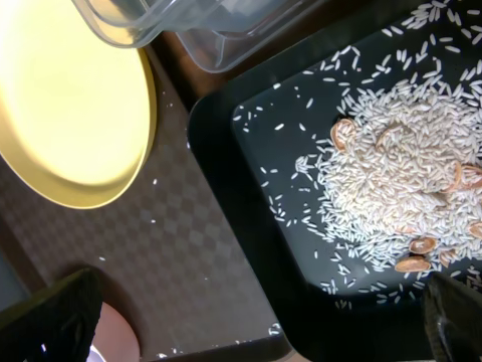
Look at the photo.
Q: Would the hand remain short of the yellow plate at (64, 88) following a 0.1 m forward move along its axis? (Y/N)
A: Y
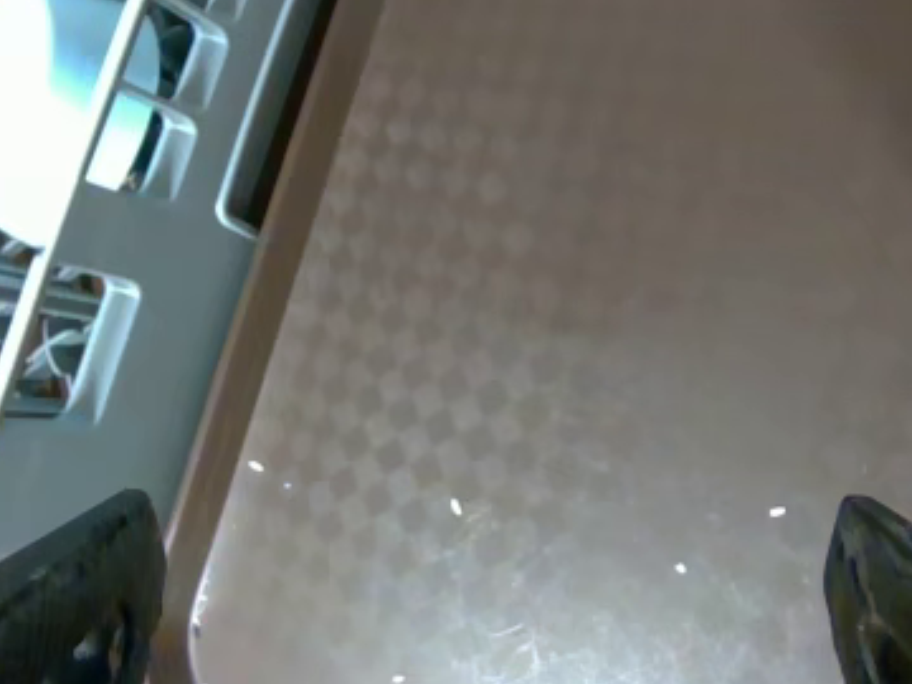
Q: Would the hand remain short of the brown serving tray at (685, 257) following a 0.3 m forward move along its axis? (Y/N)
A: N
